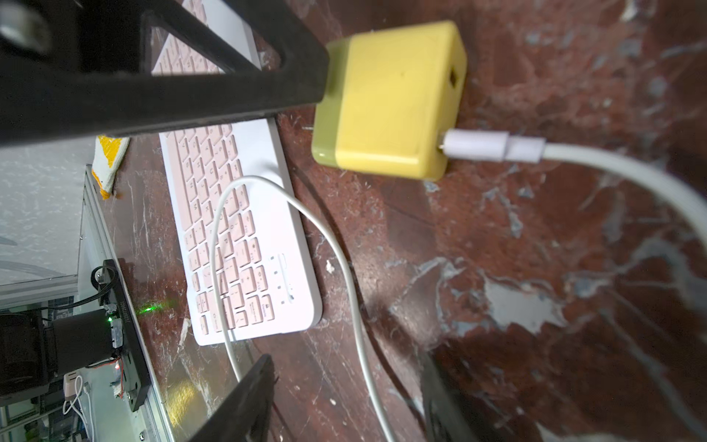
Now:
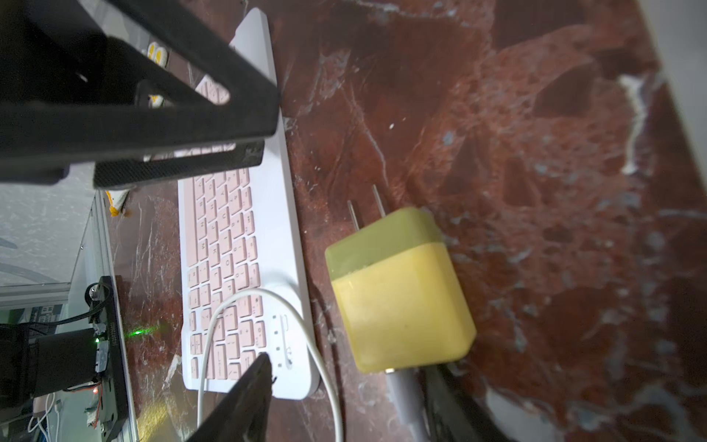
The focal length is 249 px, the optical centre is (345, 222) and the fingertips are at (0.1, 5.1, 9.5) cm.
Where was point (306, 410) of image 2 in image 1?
[312, 341]
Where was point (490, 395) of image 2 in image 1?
[488, 286]
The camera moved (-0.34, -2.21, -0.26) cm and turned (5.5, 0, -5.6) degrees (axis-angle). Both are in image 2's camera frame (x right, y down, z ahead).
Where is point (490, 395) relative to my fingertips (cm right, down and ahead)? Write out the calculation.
In image 1: (488, 286)
Lens distortion: small, but non-square pixels can throw off triangulation
Depth by eye ~ 8.5 cm
Right of the camera ~ 5.0 cm
Down from the camera ~ 5.5 cm
From the fingertips = (right, down, depth) - fingertips = (5.0, 5.5, 8.5) - (0.1, 5.1, 9.5) = (4.9, 0.4, -1.0) cm
Is that point where the fingertips would close? maybe
